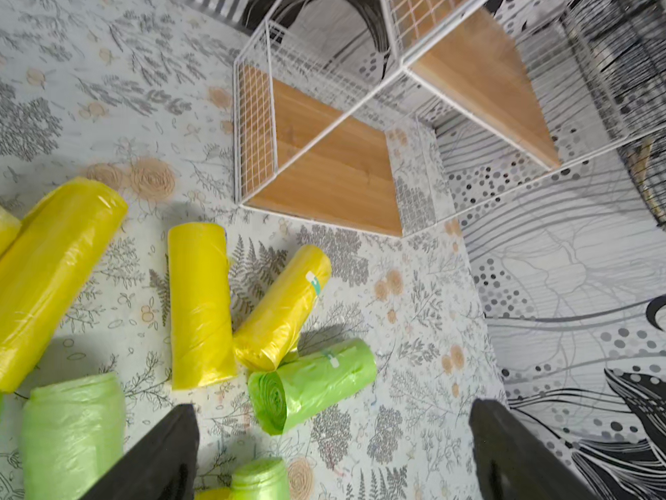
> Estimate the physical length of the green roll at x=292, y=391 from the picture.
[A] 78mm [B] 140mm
B
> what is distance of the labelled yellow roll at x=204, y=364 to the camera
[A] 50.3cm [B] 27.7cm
B
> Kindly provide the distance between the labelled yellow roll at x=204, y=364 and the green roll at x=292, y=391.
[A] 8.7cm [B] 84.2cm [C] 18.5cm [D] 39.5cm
A
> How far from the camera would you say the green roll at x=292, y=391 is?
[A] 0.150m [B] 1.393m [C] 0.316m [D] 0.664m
C
